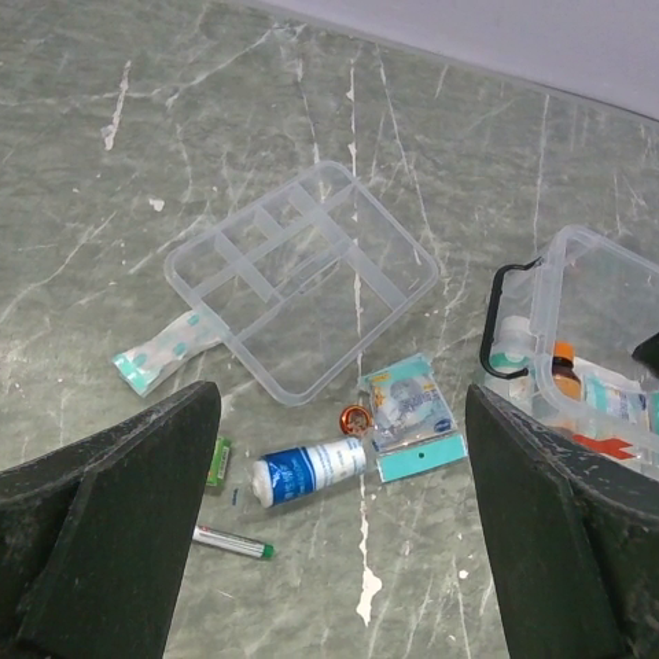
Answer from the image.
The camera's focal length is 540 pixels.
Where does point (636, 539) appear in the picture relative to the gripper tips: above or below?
Point (636, 539) appears below the gripper tips in the picture.
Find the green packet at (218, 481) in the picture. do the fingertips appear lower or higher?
The fingertips are higher in the picture.
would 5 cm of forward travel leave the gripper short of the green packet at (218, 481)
yes
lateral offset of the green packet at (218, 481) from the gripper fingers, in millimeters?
104 mm left, roughly.
